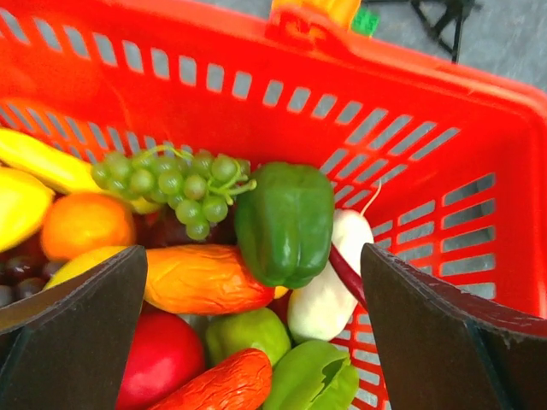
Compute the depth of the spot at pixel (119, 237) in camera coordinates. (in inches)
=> Maybe 11.6 in.
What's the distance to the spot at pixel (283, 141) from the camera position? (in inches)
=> 10.3 in, roughly.
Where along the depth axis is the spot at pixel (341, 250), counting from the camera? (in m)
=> Its depth is about 0.286 m.
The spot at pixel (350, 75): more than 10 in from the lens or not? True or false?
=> False.
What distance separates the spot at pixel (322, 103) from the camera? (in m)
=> Looks like 0.218 m.
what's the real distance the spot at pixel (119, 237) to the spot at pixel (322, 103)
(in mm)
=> Around 192 mm, point to point.
